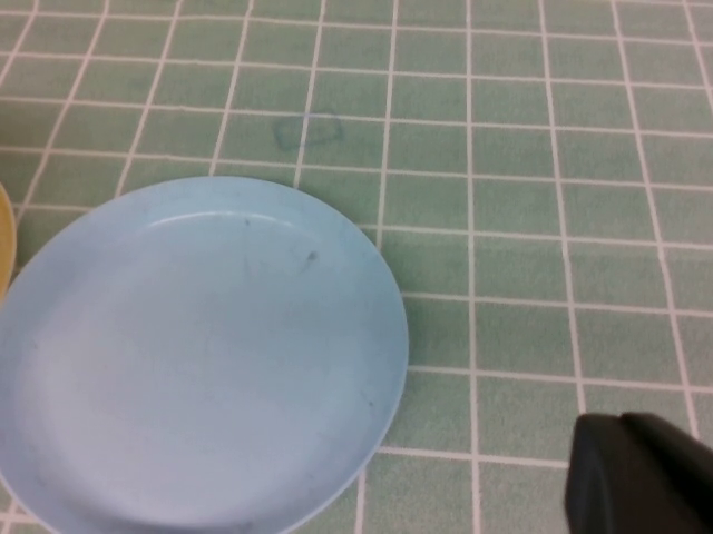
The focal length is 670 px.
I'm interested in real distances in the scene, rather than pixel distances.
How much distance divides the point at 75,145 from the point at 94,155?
0.01 metres

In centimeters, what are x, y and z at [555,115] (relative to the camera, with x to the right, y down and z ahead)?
(12.3, -9.6, 40.3)

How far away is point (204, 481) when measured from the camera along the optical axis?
285 mm

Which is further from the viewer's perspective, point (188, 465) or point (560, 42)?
point (560, 42)

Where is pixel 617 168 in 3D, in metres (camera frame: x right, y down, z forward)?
(0.151, -0.061, 0.381)

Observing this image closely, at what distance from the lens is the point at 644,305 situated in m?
0.33

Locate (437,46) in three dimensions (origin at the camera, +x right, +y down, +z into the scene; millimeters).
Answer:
(57, -149, 435)

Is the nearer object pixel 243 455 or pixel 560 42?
pixel 243 455

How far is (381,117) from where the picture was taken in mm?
401

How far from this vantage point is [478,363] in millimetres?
315

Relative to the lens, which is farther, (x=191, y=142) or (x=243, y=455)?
(x=191, y=142)

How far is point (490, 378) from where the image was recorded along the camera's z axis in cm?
31.1

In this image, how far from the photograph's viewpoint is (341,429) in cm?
29.4

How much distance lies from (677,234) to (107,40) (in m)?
0.36

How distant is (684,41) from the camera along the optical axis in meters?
0.44

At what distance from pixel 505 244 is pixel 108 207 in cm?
20.3

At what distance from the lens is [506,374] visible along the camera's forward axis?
0.31 metres

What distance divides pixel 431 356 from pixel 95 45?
0.30m

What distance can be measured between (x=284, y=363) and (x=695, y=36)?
1.139ft

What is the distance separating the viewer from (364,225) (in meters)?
0.36

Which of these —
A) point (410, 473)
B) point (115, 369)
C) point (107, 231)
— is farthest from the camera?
point (107, 231)

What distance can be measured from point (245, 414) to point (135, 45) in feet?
0.87

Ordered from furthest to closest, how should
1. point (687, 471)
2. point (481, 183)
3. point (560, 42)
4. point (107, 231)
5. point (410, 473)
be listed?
point (560, 42) → point (481, 183) → point (107, 231) → point (410, 473) → point (687, 471)
